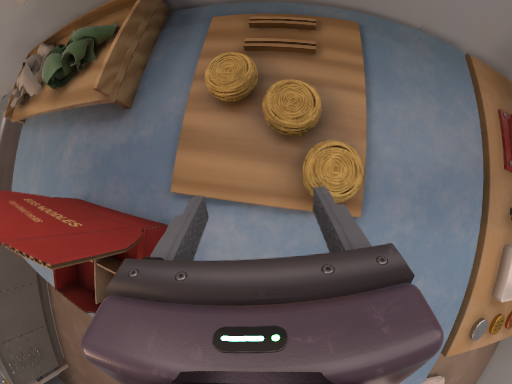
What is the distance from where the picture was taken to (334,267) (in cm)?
6.7

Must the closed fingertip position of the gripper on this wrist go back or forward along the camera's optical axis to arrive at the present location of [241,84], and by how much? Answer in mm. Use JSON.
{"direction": "forward", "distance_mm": 66}

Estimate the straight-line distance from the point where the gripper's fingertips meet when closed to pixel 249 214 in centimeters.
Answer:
10.2

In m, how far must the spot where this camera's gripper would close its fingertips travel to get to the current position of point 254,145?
0.11

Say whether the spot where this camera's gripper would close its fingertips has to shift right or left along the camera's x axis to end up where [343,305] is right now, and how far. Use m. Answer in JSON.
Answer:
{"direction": "right", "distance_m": 0.022}

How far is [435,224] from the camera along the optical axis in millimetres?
225

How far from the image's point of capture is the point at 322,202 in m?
0.14

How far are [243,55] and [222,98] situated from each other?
61mm

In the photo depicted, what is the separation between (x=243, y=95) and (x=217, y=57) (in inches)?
2.43

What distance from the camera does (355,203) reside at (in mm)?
236

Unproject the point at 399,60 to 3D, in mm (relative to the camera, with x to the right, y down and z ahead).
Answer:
(220, -202, 242)

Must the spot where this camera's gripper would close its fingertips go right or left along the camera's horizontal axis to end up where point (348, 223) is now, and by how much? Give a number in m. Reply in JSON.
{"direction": "right", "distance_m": 0.047}

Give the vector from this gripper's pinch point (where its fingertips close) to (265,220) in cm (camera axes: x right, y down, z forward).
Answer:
(0.9, 2.6, 9.7)

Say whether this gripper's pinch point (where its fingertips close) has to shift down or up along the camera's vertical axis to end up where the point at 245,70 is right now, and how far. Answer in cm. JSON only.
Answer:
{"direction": "up", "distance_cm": 15.1}

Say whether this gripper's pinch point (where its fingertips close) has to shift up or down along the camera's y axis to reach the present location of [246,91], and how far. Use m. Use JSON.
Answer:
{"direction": "up", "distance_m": 0.129}

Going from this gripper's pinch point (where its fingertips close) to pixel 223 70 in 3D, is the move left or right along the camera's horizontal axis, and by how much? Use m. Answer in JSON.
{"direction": "left", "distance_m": 0.042}

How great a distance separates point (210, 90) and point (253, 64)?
6.1 cm

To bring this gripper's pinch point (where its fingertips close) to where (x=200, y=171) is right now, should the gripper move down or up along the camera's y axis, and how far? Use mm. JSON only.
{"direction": "up", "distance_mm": 34}

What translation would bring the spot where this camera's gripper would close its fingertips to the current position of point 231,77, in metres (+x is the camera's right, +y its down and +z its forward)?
(-0.031, -0.143, 0.069)

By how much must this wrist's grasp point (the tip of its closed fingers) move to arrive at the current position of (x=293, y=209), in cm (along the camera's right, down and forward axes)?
(4.2, 1.2, 9.2)
